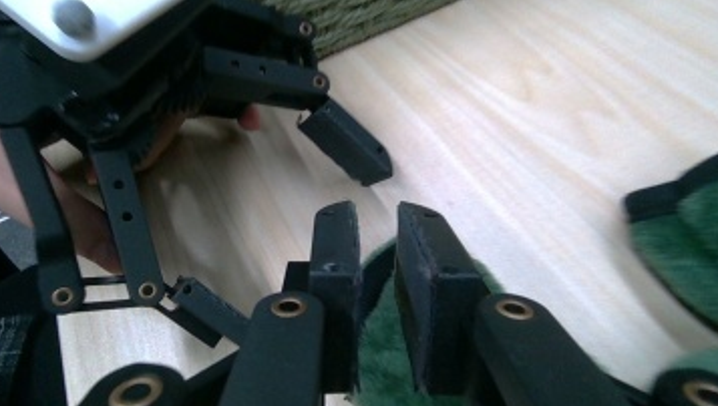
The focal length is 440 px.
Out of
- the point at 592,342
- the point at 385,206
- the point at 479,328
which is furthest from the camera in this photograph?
the point at 385,206

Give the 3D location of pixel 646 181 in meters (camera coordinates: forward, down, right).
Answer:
(0.185, -0.009, 0.117)

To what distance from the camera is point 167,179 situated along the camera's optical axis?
8.57 inches

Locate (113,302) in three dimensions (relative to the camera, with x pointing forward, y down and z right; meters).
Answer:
(0.131, 0.031, -0.076)

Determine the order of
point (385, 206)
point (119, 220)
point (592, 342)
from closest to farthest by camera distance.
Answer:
point (119, 220)
point (592, 342)
point (385, 206)

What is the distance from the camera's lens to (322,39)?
0.779 ft

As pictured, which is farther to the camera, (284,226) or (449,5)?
(449,5)

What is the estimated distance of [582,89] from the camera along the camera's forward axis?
21.6 centimetres

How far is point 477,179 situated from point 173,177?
148 millimetres

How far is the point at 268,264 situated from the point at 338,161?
54mm

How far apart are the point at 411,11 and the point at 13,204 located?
216mm

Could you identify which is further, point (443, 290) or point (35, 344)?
point (35, 344)

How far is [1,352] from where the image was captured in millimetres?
228

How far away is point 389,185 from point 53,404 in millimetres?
211

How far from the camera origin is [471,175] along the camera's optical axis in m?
0.196

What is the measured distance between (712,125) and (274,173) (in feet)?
0.638

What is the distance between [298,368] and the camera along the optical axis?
54mm

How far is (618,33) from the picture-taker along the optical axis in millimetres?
235

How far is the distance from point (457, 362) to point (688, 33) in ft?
0.793

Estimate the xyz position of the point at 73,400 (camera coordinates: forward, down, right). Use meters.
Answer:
(0.161, 0.077, -0.111)

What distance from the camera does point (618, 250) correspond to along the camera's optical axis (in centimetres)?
17.0

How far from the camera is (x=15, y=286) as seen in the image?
0.870 ft
